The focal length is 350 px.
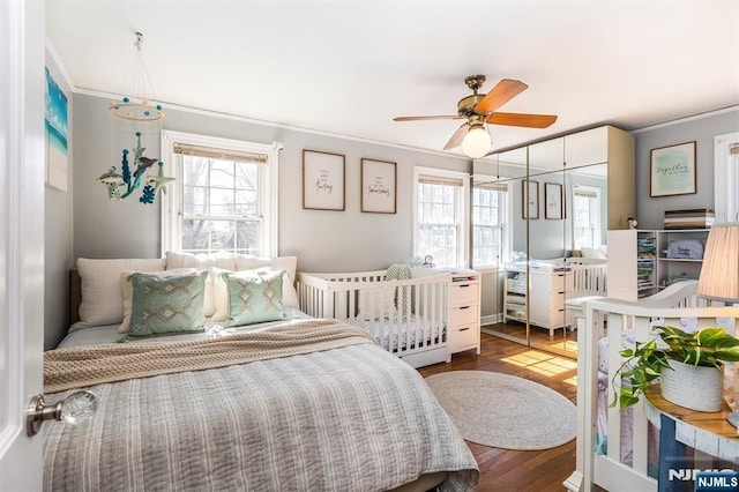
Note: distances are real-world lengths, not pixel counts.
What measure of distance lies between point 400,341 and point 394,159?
2125 millimetres

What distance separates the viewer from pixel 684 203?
3.31 meters

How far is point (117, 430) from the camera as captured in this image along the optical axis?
1.12 m

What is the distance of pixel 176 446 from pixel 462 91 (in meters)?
2.74

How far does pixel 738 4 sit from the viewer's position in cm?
169

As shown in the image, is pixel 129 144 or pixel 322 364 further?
pixel 129 144

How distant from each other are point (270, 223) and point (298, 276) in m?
0.58

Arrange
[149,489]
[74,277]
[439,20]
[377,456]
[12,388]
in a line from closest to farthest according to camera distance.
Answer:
[12,388], [149,489], [377,456], [439,20], [74,277]

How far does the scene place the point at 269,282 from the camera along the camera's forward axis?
8.44ft

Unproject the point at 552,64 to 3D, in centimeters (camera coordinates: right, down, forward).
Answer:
(118, -117, 227)

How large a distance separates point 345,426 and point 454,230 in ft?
11.8

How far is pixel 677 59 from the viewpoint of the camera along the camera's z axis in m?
2.21

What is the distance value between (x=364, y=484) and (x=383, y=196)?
310 cm

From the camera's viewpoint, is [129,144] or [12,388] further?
[129,144]

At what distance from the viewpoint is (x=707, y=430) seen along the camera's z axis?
1.07m

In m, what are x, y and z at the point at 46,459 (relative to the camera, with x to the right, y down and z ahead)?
(-0.90, 0.60, 0.99)

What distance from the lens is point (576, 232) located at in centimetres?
363

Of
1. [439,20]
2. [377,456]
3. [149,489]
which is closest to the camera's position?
[149,489]

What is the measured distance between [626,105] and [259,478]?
12.1 feet

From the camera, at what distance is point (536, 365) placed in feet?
11.0

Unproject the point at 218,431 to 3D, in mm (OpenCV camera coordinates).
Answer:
(-514, 632, 1203)

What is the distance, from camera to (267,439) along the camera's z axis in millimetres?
1265
